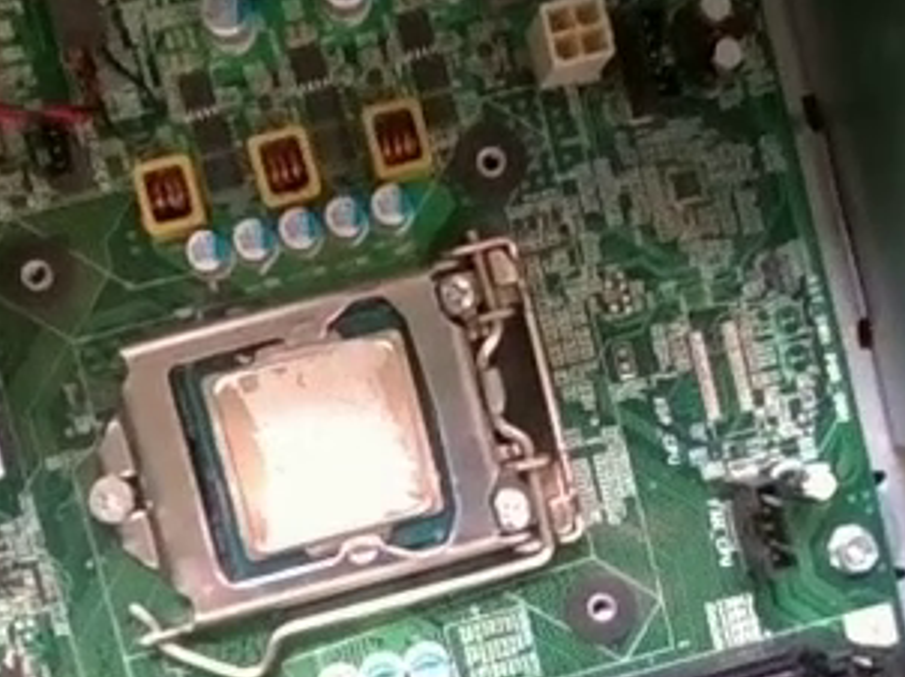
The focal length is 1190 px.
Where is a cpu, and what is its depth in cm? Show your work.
Pixel: (325, 450)
Edges: (222, 465), (422, 412)
Apparent span = sqrt((422 - 222)^2 + (465 - 412)^2) = 207 px
Actual span ≈ 3.3 cm
Depth = focal length * actual span / apparent span = 1190 * 3.3 / 207 = 19.0 cm
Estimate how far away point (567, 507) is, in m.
0.19
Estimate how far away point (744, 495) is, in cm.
19.1
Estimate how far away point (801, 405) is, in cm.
19.6
